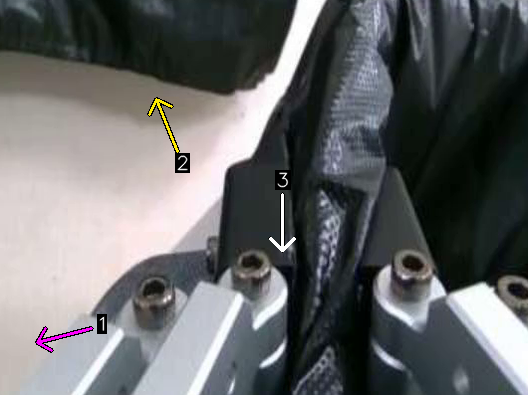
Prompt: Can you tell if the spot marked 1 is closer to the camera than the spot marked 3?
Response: no

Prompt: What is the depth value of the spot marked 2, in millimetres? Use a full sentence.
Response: The estimated depth of the spot marked 2 from the camera is 439 millimeters.

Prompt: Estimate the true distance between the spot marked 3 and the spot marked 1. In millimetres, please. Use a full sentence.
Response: The segment joining the spot marked 3 and the spot marked 1 has a length of 419 millimeters.

